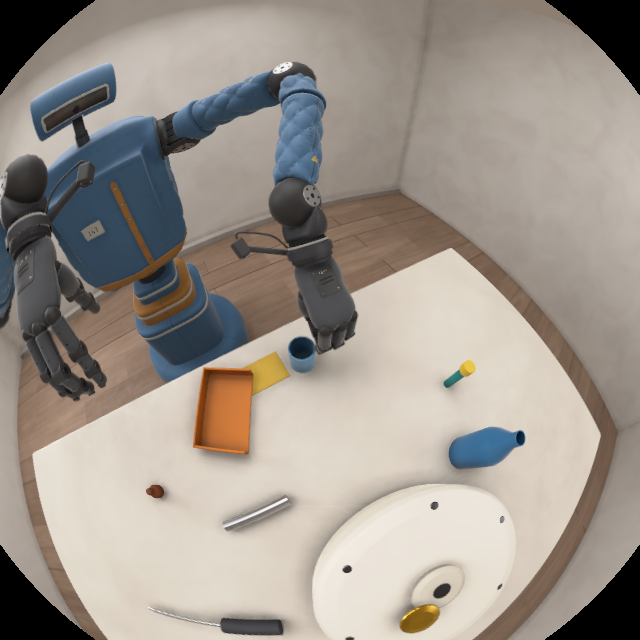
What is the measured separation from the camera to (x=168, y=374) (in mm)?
932

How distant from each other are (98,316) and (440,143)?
3533 millimetres

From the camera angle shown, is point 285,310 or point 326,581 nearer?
point 326,581

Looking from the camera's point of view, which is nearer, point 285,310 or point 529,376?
point 529,376

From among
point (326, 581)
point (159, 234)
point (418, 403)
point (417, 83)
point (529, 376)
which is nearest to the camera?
point (326, 581)

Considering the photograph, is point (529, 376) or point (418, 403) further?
point (529, 376)

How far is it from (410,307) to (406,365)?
0.155m

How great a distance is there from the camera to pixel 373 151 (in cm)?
198.3

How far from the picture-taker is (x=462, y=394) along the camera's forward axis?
412 mm

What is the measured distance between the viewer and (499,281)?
1.715 metres

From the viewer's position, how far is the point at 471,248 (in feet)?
6.437

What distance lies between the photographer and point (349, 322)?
33.3cm

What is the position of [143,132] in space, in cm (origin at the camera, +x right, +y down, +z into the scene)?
(-41.2, -43.8, 31.1)

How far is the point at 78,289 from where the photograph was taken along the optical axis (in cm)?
16.6

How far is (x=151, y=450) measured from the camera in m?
0.315

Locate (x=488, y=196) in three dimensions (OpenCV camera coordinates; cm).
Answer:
(159.6, -117.0, 161.4)

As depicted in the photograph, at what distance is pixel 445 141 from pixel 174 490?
9.634 feet

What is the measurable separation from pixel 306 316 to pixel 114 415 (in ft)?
1.538

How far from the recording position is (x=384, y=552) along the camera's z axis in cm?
19.0

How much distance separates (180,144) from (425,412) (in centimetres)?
80.6

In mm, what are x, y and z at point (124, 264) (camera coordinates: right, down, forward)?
(-565, -160, 503)

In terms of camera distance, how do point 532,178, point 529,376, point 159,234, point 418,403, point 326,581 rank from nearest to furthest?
point 326,581 < point 418,403 < point 529,376 < point 159,234 < point 532,178

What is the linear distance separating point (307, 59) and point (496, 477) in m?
2.386
